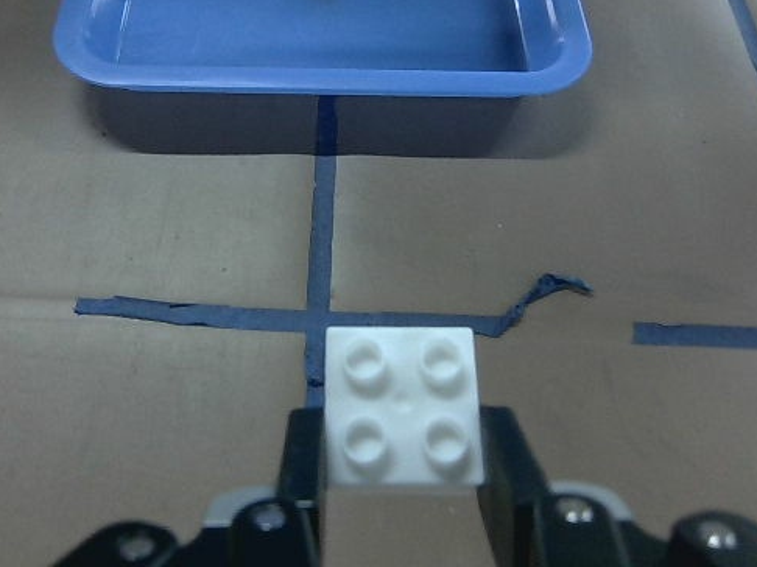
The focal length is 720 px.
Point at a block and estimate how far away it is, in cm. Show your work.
Pixel: (401, 407)
Edge pixels: (404, 329), (404, 486)
Apparent size = 486 - 329 = 157 px
Physical size ~ 3.1 cm
Depth = focal length * physical size / apparent size = 720 * 3.1 / 157 = 14.2 cm
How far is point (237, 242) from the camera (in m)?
0.324
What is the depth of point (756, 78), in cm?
39.6
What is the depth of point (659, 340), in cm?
30.6
